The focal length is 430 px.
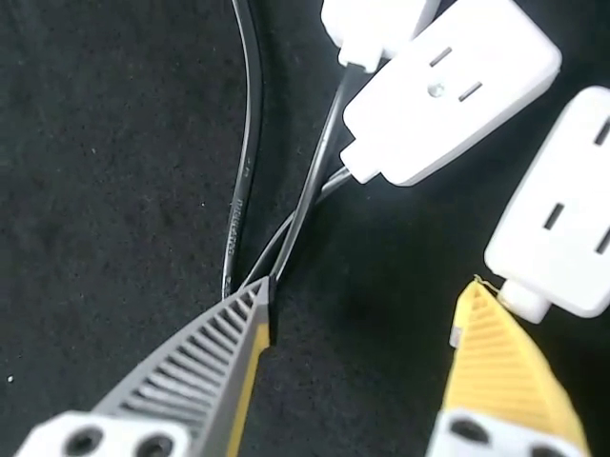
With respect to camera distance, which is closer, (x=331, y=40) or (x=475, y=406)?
(x=475, y=406)

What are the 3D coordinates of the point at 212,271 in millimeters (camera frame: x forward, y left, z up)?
(155, 30, -18)

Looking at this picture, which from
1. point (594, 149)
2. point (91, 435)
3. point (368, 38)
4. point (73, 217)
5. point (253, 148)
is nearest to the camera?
point (91, 435)

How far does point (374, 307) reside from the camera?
0.447 ft

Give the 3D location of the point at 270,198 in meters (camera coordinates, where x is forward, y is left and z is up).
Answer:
(0.149, 0.008, 0.008)

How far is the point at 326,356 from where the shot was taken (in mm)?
141

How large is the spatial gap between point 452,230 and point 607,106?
0.049 m

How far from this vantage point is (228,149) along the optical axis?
0.155 m

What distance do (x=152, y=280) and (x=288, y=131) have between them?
0.075 meters

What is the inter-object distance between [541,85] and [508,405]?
0.252 ft

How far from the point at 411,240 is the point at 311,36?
76 millimetres

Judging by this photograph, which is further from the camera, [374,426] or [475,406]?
[374,426]

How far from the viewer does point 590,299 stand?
104 mm

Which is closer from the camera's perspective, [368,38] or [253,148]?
[368,38]

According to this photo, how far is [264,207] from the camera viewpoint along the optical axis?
150 millimetres

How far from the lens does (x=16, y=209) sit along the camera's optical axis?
0.188 meters

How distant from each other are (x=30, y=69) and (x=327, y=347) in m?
0.173

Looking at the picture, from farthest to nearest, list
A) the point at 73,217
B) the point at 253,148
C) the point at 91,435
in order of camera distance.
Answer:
the point at 73,217
the point at 253,148
the point at 91,435

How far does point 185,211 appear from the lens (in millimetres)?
160

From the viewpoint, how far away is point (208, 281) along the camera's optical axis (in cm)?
15.6

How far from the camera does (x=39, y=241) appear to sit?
0.601 feet

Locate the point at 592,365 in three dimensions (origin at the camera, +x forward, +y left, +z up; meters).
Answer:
(0.117, -0.080, -0.038)

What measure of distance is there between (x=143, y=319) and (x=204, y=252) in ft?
0.119
